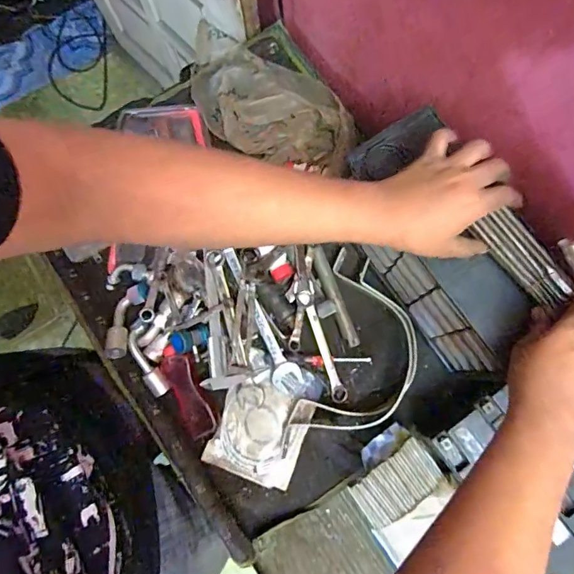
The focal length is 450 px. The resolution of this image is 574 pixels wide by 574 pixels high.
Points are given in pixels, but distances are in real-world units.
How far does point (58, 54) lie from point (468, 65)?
1605mm

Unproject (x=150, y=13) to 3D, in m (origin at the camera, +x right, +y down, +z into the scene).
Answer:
(-0.336, -0.678, 1.104)

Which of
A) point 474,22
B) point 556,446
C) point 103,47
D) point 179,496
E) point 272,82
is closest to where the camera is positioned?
point 556,446

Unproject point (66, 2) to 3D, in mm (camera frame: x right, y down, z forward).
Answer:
(-773, -1002, 1581)

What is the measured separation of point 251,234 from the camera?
0.37 meters

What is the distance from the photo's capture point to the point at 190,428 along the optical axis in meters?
0.64

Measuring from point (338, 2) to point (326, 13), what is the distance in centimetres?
3.3

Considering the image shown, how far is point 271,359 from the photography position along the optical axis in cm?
65.3

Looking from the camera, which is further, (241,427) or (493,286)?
(241,427)

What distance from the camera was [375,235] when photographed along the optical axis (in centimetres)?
39.9

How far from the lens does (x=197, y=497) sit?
2.074 feet

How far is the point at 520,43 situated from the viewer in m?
0.40

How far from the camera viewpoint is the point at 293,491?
25.50 inches

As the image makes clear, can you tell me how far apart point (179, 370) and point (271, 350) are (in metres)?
0.13

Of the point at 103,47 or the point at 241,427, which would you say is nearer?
the point at 241,427

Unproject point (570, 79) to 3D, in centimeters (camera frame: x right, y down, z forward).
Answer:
(25.0, -18.3, 37.7)

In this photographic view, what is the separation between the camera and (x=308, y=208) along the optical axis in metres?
0.37

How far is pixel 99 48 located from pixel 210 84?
1174 millimetres

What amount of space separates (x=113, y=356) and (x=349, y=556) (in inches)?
16.36

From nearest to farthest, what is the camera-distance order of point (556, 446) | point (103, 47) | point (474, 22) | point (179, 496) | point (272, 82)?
1. point (556, 446)
2. point (474, 22)
3. point (179, 496)
4. point (272, 82)
5. point (103, 47)

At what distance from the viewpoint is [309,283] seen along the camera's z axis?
2.129 ft

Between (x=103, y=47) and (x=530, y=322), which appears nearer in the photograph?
(x=530, y=322)

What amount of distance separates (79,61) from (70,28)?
0.11 meters
